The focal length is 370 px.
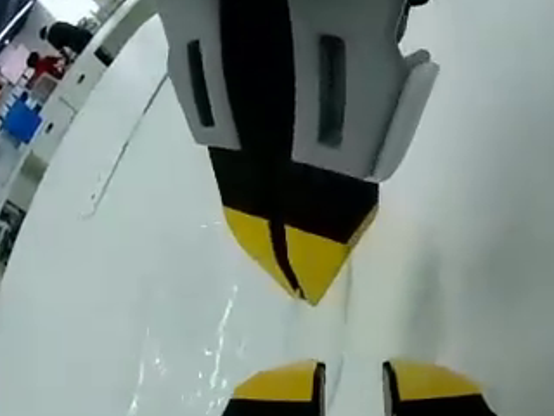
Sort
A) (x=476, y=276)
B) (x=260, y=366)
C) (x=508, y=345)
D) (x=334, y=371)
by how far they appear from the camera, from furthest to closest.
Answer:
1. (x=260, y=366)
2. (x=334, y=371)
3. (x=476, y=276)
4. (x=508, y=345)

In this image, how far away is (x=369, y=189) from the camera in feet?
0.329

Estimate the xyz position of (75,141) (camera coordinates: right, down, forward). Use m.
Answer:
(-0.531, -0.161, 0.839)

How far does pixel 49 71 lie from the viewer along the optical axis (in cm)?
319.9

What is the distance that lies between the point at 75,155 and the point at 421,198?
2.637 feet

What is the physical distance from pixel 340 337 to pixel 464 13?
270 mm

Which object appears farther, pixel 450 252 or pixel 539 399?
pixel 450 252

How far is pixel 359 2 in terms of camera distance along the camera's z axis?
0.061m

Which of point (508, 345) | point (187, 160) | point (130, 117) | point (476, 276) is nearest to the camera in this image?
point (508, 345)

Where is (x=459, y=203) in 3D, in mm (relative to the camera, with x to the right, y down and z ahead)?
(98, -2, 180)

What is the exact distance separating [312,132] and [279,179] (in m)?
0.031

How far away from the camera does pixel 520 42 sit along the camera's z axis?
0.200 m

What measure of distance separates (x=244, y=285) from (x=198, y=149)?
18.4 cm

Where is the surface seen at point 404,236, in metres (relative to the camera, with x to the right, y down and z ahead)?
(0.069, 0.016, 0.193)

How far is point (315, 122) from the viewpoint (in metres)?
0.085

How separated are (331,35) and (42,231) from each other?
31.84 inches

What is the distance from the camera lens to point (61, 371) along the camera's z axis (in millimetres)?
370

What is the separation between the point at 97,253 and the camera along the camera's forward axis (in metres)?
0.426

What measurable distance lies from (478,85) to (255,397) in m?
0.226

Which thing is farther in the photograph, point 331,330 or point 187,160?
point 187,160

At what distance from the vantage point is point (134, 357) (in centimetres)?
28.9

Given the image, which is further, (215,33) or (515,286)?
(515,286)

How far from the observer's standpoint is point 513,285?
14.4cm
